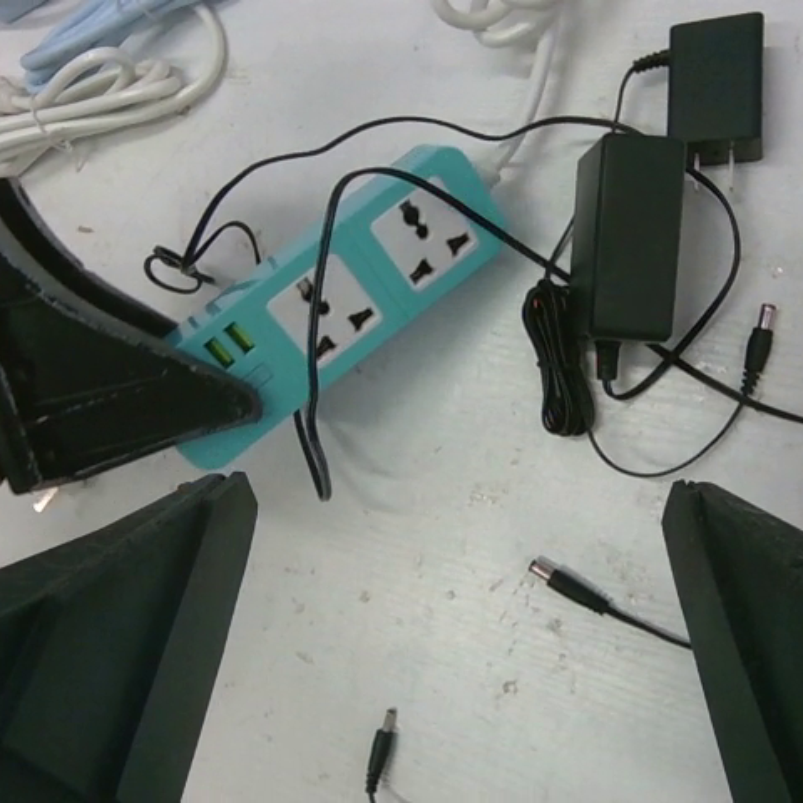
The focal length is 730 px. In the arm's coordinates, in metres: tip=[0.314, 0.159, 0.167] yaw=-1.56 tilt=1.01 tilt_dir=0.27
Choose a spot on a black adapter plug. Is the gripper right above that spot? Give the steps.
Black adapter plug: at (629, 235)
Going straight down, the gripper lands at: (614, 476)
Gap right in the image: about 0.014 m
Gap up in the image: about 0.090 m
Image right, in the arm's axes = (cos(yaw), sin(yaw)) = (cos(-1.56), sin(-1.56)) = (0.011, -1.000)
Image up, in the arm's axes = (-sin(yaw), cos(yaw)) = (1.000, 0.011)
Move = gap right * image right + gap up * image up = 0.014 * (0.011, -1.000) + 0.090 * (1.000, 0.011) = (0.090, -0.013) m
Goal = tip + move = (0.314, 0.159) + (0.090, -0.013) = (0.404, 0.146) m
Distance to move = sqrt(0.090^2 + (-0.013)^2) = 0.091 m
Lined up (within 0.02 m)? 0.091 >= 0.02, so no
